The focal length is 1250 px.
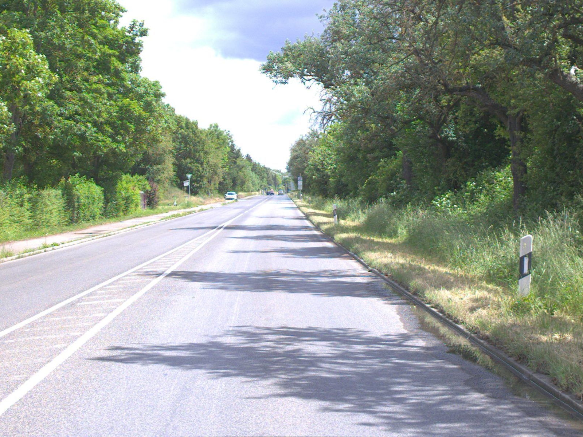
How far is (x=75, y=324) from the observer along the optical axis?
1466 cm

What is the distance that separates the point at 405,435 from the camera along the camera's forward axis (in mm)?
8099

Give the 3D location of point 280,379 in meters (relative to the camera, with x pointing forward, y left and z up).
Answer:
(10.47, 0.09, -1.34)

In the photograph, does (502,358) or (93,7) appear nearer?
(502,358)

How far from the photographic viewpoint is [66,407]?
8.97 m

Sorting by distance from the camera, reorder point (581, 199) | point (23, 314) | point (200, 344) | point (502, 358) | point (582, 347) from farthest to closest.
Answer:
point (581, 199), point (23, 314), point (200, 344), point (502, 358), point (582, 347)

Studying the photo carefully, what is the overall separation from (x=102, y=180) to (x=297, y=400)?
62.5m

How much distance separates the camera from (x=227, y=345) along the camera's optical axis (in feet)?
41.9

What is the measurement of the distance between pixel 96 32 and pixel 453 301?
48376 mm

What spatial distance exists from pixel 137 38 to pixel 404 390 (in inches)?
2214

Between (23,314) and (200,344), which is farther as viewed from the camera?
(23,314)

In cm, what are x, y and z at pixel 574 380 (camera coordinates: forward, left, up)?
(932, -210, -119)

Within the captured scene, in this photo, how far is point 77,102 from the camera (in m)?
52.5

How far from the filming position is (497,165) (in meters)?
42.1

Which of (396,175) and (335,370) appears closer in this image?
(335,370)

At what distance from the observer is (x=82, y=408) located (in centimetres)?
875

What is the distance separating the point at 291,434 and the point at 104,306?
9.20 metres

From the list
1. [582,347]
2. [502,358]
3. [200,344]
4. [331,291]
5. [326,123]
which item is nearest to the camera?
[582,347]

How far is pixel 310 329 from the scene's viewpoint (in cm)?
1437

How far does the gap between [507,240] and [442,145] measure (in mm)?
16831

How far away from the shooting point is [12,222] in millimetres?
47612

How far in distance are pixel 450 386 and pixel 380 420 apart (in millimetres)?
1703

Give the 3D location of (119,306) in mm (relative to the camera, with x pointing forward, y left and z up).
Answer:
(16913, 2333, -1185)
